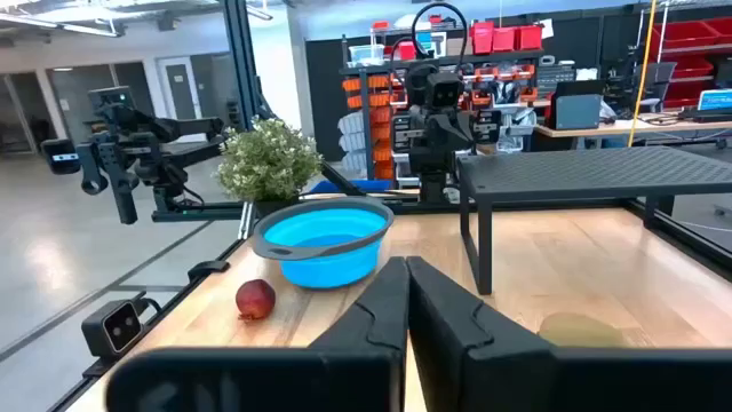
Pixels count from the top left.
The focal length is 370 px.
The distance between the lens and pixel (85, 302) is 2.20m.
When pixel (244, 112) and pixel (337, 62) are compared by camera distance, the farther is pixel (337, 62).
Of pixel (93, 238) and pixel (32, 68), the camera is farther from pixel (32, 68).
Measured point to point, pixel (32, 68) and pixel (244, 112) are 5.49m apart.
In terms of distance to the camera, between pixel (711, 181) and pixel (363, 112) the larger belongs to pixel (363, 112).
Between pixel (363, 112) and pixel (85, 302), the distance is 2.21m.
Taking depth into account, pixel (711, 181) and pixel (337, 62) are 4.29m apart.
